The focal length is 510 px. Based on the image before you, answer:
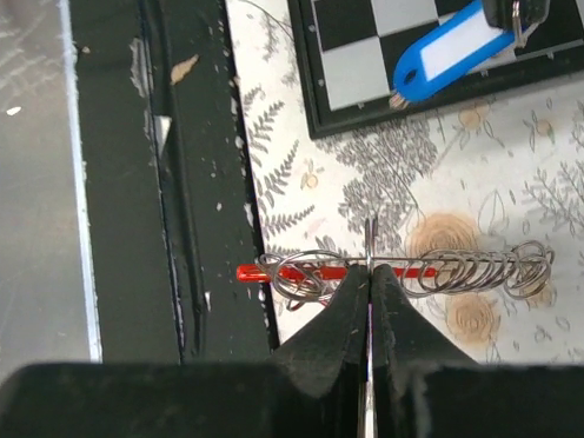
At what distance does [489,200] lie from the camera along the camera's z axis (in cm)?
27.5

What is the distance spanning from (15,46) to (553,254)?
16.34 inches

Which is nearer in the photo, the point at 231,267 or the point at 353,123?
the point at 353,123

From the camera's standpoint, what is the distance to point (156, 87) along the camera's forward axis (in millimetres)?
370

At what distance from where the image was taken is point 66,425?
0.034 metres

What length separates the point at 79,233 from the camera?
1.235ft

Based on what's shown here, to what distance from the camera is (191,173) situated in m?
0.350

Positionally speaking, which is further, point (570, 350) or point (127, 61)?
point (127, 61)

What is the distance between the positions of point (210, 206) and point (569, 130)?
0.734 ft

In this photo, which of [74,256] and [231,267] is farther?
[74,256]

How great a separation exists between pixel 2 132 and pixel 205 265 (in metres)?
0.201

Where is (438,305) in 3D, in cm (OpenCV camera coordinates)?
(8.3, 4.9, 27.9)

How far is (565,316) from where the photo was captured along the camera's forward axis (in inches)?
9.93

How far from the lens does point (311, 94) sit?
301 mm

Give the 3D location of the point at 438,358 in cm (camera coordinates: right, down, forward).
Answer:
(2.3, 2.2, 7.6)

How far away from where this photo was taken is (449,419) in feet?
0.099

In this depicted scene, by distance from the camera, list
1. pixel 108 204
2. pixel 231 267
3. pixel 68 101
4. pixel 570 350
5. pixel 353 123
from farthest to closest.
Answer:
1. pixel 68 101
2. pixel 108 204
3. pixel 231 267
4. pixel 353 123
5. pixel 570 350

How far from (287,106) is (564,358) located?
0.726 feet

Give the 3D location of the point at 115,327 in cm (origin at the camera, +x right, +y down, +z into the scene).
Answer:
(-11.3, 7.1, 35.5)

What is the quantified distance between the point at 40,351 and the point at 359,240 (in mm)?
235

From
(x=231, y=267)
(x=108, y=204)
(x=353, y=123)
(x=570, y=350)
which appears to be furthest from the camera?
(x=108, y=204)

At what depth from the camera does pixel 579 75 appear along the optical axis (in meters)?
0.262
